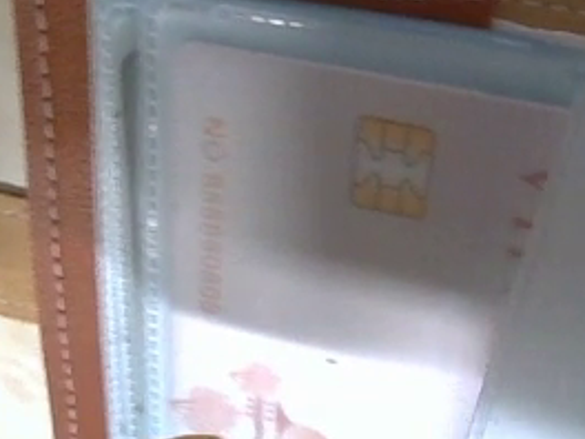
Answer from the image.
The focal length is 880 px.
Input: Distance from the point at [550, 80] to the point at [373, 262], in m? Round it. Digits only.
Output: 0.03
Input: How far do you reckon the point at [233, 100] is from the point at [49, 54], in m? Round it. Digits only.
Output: 0.03
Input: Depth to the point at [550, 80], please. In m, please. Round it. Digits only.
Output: 0.09
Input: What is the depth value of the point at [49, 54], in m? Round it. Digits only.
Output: 0.11
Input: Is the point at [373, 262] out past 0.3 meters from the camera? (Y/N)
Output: N
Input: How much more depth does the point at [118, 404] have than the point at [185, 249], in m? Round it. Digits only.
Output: 0.02
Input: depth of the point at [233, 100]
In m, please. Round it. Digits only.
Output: 0.10
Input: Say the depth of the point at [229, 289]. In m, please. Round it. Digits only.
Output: 0.11
